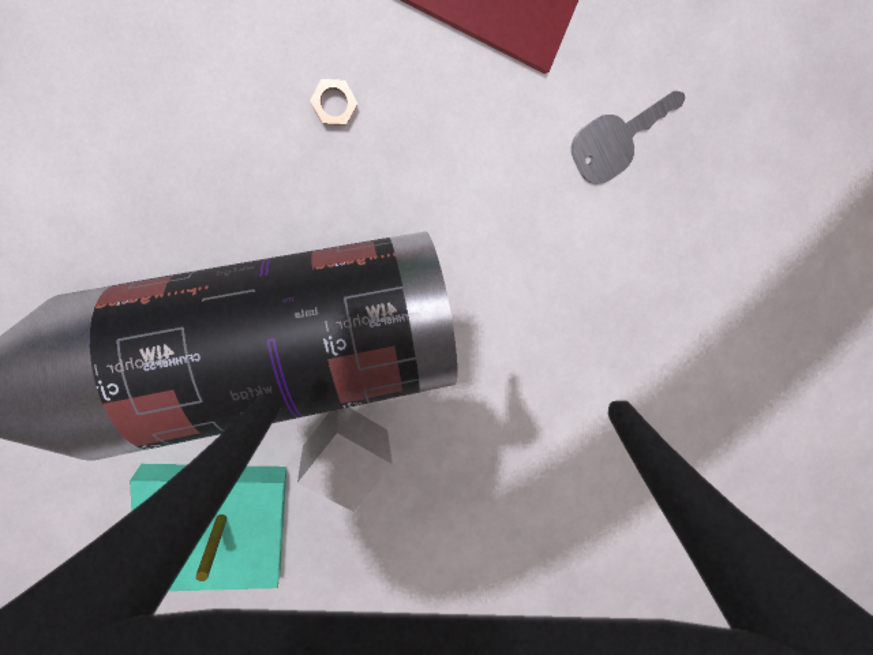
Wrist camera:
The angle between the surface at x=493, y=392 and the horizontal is 0 degrees.
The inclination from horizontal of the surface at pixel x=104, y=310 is 59 degrees.
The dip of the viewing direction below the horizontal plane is 68 degrees.
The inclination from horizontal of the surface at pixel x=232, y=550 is 0 degrees.
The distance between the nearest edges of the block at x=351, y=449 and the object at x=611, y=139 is 15.9cm.
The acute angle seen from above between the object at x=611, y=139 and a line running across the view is 33 degrees.
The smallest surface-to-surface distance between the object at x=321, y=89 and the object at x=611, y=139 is 9.8cm.
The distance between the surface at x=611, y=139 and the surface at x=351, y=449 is 18.5cm.
